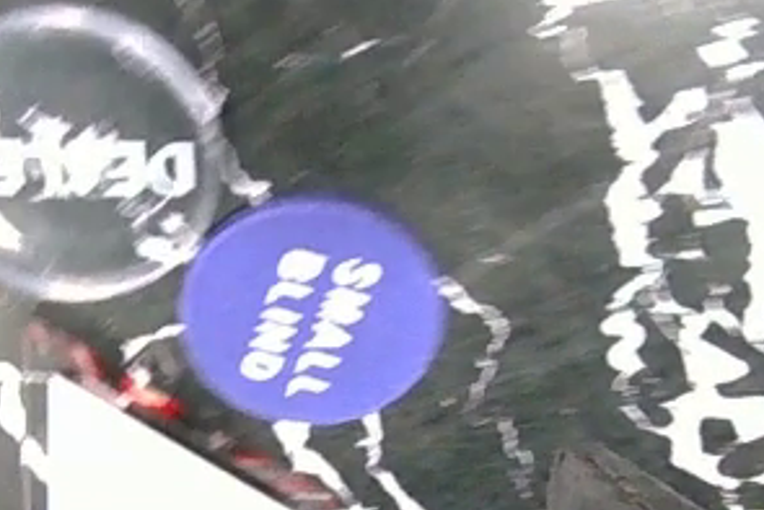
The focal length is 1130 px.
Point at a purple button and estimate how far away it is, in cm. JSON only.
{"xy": [314, 314], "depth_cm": 20.4}
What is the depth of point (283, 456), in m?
0.23
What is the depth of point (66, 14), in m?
0.18
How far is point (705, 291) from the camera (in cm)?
20.6
